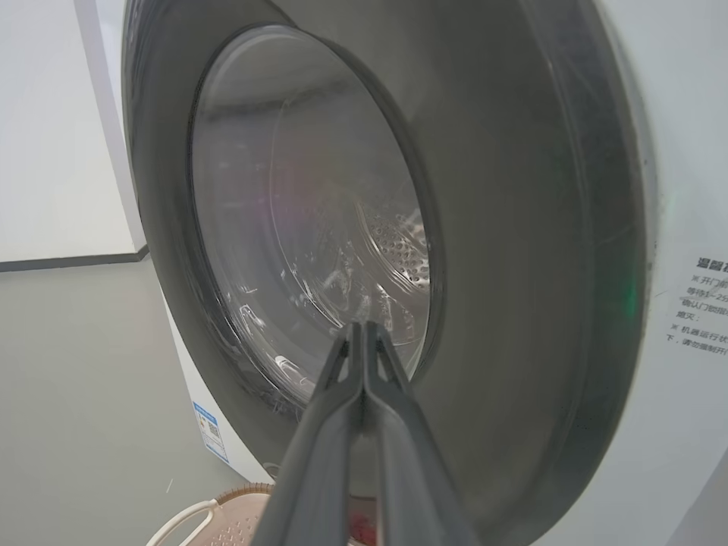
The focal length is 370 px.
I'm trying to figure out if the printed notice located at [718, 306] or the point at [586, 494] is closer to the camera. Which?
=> printed notice located at [718, 306]
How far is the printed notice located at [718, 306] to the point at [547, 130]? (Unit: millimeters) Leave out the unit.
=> 117
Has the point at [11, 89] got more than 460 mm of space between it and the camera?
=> yes
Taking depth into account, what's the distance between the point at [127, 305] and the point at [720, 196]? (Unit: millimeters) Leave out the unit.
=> 1377
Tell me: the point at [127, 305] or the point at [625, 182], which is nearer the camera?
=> point at [625, 182]
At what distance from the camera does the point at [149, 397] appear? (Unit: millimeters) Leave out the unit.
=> 798
